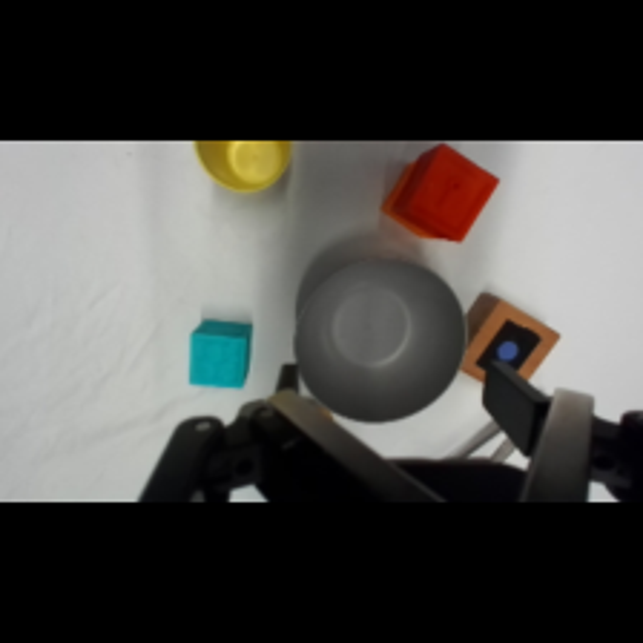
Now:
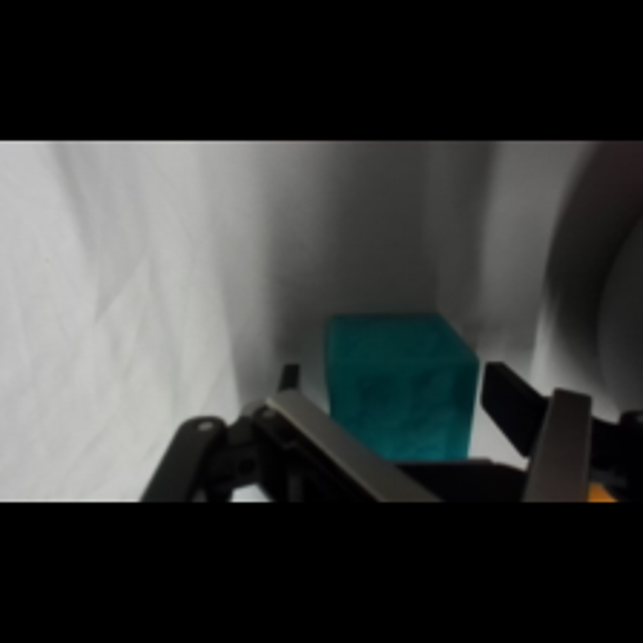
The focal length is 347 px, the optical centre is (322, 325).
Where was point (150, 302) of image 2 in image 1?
[120, 301]
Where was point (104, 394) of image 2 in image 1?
[87, 343]
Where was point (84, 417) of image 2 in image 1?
[73, 353]
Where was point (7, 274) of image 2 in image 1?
[52, 279]
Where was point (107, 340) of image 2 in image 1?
[95, 316]
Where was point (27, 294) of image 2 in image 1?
[59, 290]
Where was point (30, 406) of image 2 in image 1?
[45, 344]
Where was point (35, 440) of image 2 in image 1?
[43, 363]
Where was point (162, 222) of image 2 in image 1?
[132, 268]
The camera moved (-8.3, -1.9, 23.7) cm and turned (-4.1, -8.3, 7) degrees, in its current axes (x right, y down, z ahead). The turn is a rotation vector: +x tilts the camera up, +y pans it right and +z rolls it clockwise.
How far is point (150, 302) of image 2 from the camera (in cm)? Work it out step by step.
In image 1: (120, 301)
Lens distortion: small
With the camera's turn undone = (120, 301) rotated by (4.1, 8.3, -7) degrees = (179, 299)
Shift in x = 179 − 150 = 29 px
Pixels from centre = 179 − 322 = -143 px
Depth = (focal length × move right − pixels from centre × move ahead) ÷ shift = (347 × (-8.3) − (-143) × 23.7) ÷ 29 = (-2880.1 − (-3389.1)) ÷ 29 = 509 ÷ 29 = 17.6 cm
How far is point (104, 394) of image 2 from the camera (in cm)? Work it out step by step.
In image 1: (87, 343)
Lens distortion: small
With the camera's turn undone = (87, 343) rotated by (4.1, 8.3, -7) degrees = (157, 341)
Shift in x = 157 − 104 = 53 px
Pixels from centre = 157 − 322 = -165 px
Depth = (focal length × move right − pixels from centre × move ahead) ÷ shift = (347 × (-8.3) − (-165) × 23.7) ÷ 53 = (-2880.1 − (-3910.5)) ÷ 53 = 1030.4 ÷ 53 = 19.4 cm
